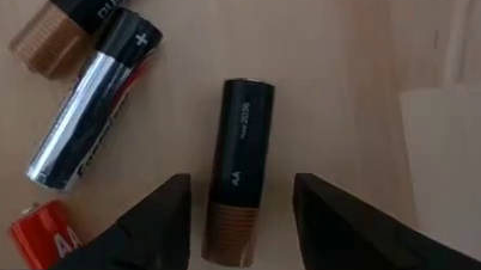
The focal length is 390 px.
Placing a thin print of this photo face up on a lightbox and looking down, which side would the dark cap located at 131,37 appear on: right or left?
left
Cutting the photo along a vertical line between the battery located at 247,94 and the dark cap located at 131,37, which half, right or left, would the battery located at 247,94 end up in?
right
